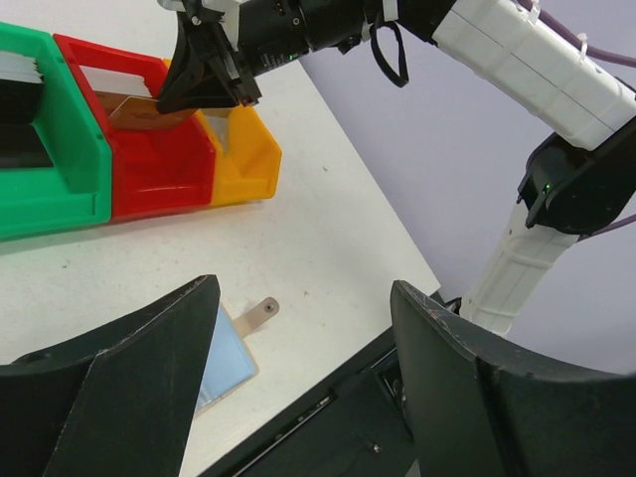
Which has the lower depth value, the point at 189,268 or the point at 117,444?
point at 117,444
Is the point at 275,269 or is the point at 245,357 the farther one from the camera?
point at 275,269
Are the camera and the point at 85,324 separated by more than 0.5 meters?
No.
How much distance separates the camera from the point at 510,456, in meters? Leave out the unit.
0.062
